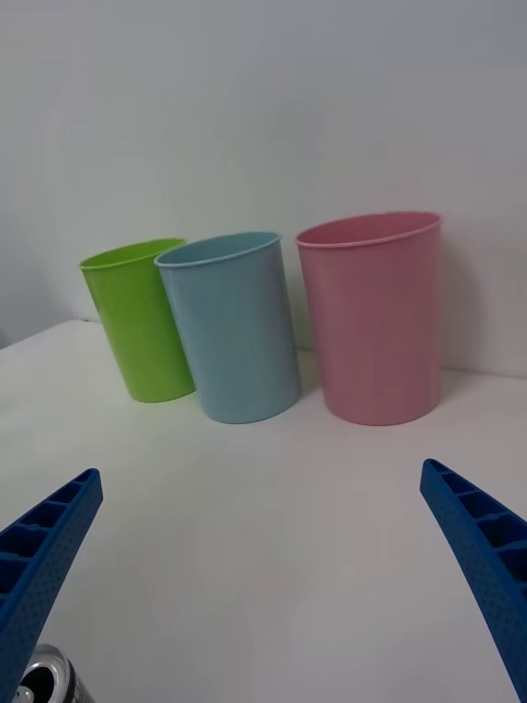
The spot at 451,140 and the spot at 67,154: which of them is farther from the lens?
the spot at 67,154
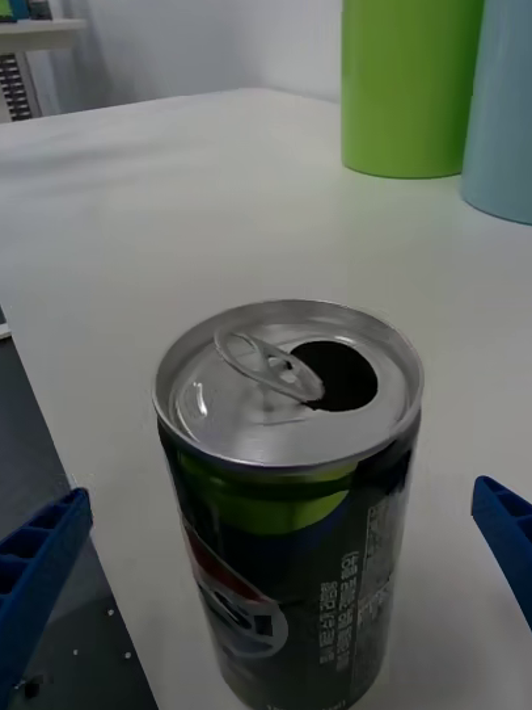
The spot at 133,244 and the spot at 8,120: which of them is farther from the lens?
the spot at 8,120
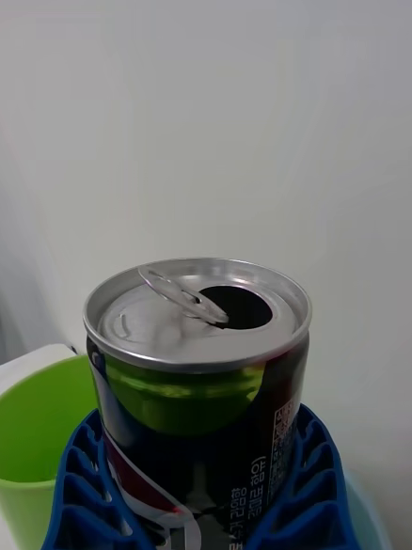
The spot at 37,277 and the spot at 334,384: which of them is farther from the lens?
the spot at 37,277
